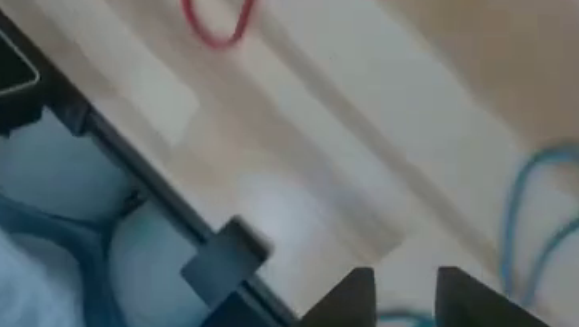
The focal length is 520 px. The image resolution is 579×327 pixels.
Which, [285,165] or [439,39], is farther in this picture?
[285,165]

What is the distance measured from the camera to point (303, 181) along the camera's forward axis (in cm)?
21.7

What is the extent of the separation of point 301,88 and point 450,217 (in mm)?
73

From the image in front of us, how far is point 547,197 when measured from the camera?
0.527 ft

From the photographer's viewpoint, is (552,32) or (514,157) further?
(514,157)

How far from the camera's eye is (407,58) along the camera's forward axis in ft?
0.559

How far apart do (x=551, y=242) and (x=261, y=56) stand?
0.125 meters

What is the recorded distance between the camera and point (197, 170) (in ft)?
0.821

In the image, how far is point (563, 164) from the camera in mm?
154

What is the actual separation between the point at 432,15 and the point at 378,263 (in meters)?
0.102

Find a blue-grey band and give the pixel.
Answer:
[555,218]

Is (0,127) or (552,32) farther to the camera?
(0,127)

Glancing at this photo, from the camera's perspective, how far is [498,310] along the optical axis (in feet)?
0.257

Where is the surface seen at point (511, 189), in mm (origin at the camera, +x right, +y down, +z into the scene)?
(75, 9, 167)

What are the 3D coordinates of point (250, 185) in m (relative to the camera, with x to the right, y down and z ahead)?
(-0.017, 0.010, 0.235)

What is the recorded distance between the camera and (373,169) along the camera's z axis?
0.195 meters

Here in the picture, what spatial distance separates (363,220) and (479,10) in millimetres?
92

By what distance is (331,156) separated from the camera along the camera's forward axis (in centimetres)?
20.3
